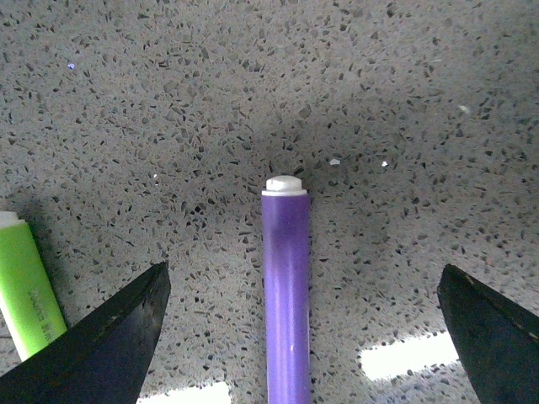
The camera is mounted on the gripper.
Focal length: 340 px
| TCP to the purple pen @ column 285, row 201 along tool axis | 1.9 cm |
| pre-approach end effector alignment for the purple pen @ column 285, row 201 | left: 0.4 cm / up: 1.6 cm |
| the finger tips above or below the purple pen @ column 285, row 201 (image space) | below |
